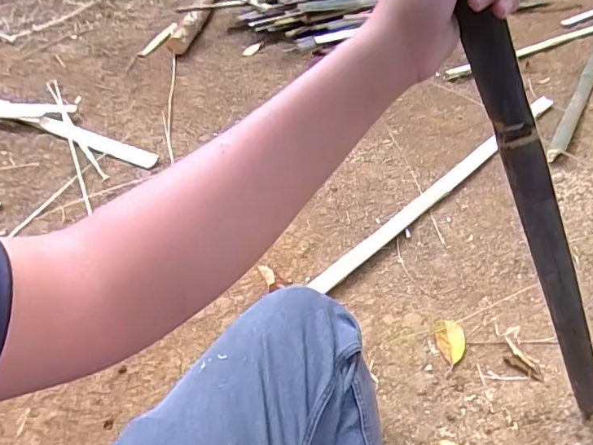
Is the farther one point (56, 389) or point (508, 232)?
point (508, 232)

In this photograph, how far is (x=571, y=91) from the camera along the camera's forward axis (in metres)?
1.247

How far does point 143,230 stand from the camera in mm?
327

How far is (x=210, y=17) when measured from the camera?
1726 mm

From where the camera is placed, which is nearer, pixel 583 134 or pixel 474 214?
pixel 474 214

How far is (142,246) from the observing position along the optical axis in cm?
32.5

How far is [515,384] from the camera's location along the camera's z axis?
695mm

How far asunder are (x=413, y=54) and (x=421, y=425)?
1.819 feet

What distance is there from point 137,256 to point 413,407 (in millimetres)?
520

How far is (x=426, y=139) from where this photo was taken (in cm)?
115.9

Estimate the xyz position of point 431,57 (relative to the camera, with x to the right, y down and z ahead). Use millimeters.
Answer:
(90, -109, 308)

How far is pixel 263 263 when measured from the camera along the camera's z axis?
930 millimetres

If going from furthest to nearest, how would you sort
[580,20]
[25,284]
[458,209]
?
[580,20] → [458,209] → [25,284]

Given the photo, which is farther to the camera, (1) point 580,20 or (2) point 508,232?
(1) point 580,20

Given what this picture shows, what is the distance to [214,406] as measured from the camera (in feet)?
1.619

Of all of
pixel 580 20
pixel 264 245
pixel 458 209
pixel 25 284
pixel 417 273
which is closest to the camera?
pixel 25 284

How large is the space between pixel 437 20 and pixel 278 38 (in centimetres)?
141.1

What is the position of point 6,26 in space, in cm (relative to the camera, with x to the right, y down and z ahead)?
(-102.1, -70.4, 191.0)

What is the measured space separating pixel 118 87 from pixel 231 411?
1.273 m

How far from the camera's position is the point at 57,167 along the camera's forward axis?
49.41 inches

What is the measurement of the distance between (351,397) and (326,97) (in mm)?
350

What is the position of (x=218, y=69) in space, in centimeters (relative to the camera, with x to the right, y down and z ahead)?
(-22.9, -46.9, 153.2)

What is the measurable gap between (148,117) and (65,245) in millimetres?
1118
